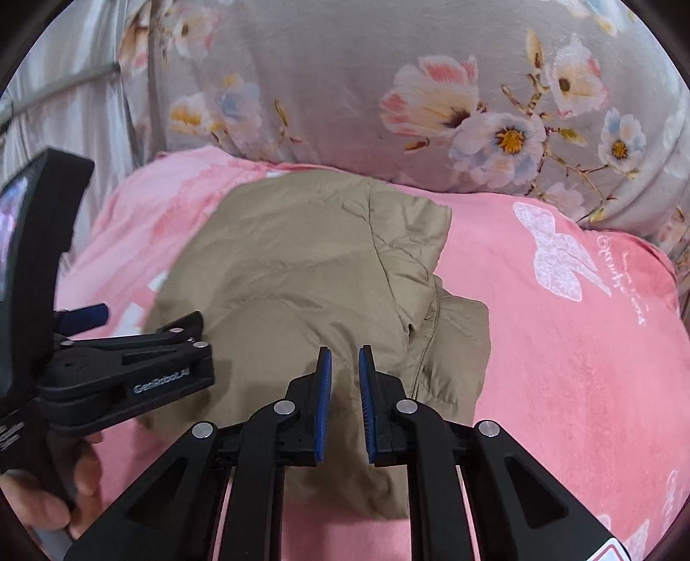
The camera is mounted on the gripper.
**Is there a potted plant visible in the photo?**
No, there is not.

**what is distance between the jacket at pixel (302, 267) and point (271, 79)**
19.1 inches

**distance camera point (235, 406)**
5.0 inches

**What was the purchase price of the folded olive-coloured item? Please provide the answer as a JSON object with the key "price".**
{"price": "cannot be determined from the photo"}

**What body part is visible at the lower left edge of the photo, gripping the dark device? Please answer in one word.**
Hand

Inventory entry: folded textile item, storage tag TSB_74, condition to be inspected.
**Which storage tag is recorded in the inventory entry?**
TSB_74

**Please give distance of the pink blanket at pixel (560, 367) from point (249, 89).**
28.7 inches

**Which is nearer to us in this shot, the jacket at pixel (302, 267) or the pink blanket at pixel (560, 367)?**
The jacket

